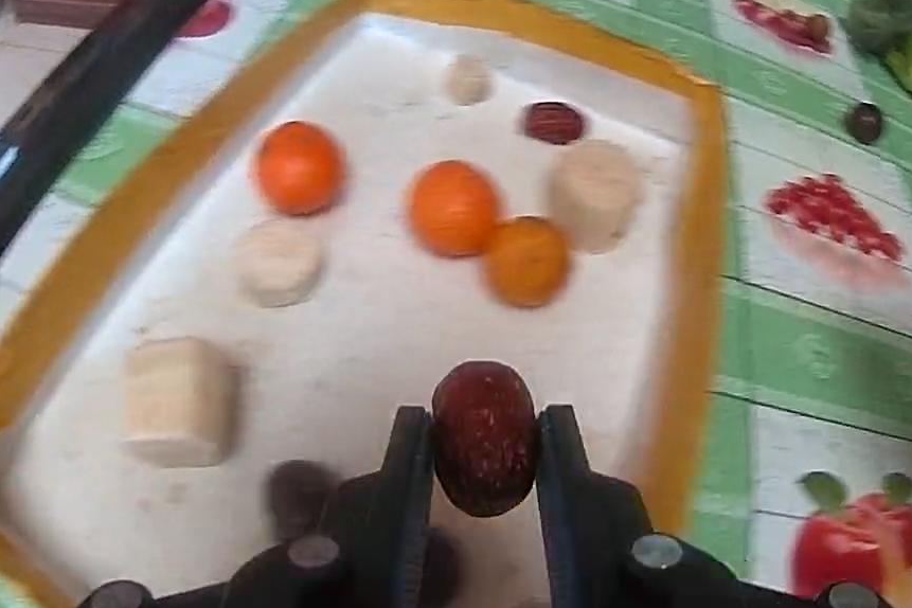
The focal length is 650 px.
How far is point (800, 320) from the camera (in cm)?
26.5
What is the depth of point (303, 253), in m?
0.216
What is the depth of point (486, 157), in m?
0.283
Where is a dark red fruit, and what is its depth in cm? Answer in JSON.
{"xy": [483, 436], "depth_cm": 11.4}
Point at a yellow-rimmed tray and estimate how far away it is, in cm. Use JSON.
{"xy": [705, 207], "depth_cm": 24.1}
